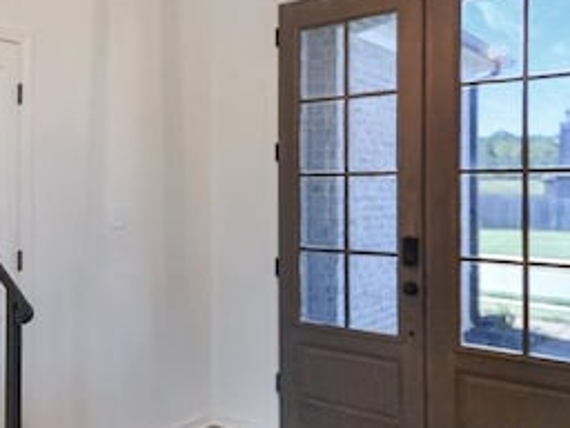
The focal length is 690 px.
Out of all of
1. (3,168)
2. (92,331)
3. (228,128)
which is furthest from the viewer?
(228,128)

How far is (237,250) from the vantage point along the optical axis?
4.34 m

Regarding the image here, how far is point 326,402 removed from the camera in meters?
4.06

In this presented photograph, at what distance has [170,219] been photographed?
4.08 m

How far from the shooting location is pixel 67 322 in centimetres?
342

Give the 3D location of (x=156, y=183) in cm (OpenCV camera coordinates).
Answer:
(-75, -17, 397)

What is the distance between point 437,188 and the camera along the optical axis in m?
3.65

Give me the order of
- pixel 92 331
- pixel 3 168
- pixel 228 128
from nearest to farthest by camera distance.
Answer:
pixel 3 168 → pixel 92 331 → pixel 228 128

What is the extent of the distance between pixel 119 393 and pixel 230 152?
1.56 meters

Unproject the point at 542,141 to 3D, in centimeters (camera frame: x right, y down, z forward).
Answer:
(111, -34, 343)

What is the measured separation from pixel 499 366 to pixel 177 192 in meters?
1.86

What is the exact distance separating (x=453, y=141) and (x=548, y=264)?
0.68 meters

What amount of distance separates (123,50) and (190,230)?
3.89 ft

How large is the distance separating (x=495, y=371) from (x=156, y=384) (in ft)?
5.72

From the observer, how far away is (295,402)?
4172 mm

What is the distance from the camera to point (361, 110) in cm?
385

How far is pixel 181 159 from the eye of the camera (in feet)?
13.6

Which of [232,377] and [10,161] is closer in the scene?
[10,161]

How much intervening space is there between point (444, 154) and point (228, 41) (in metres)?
1.49

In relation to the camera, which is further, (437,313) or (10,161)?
(437,313)

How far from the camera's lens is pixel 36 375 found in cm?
324

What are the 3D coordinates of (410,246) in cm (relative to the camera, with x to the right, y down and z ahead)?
(59, 15, 373)
